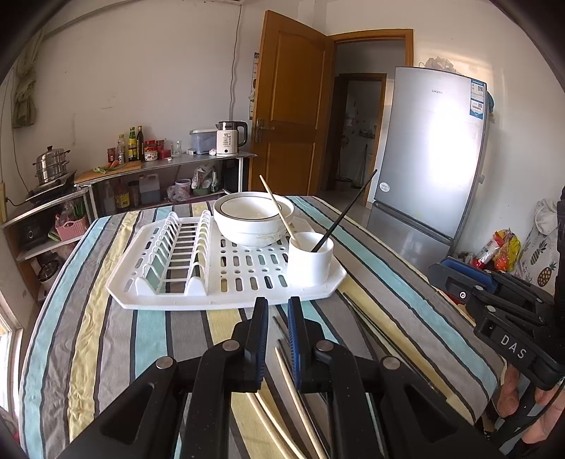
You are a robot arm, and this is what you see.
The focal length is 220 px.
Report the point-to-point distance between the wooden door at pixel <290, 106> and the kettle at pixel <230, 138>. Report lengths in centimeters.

61.3

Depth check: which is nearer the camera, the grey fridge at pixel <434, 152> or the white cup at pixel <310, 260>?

white cup

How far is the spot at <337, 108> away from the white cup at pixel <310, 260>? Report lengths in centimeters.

337.0

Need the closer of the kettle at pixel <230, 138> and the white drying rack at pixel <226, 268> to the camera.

white drying rack

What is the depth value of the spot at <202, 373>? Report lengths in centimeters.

6.2

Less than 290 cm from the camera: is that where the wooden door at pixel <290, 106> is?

Yes.

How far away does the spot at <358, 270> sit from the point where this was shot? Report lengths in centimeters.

39.7

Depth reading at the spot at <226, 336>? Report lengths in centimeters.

24.9

